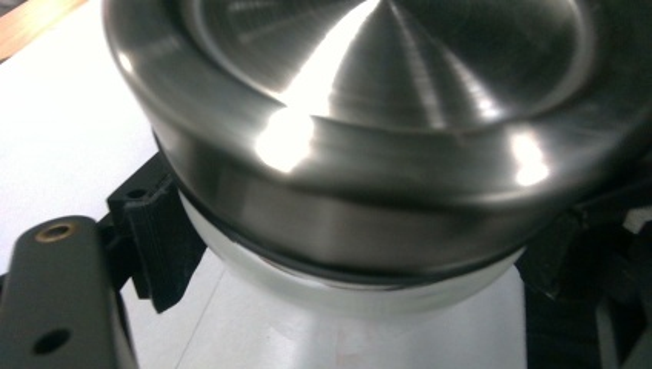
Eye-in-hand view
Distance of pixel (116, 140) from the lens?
Roughly 11.2 inches.

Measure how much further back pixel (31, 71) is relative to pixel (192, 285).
It's 4.3 inches deeper.

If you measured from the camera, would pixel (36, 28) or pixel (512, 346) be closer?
Should be pixel (512, 346).

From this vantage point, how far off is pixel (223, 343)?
Around 7.9 inches.

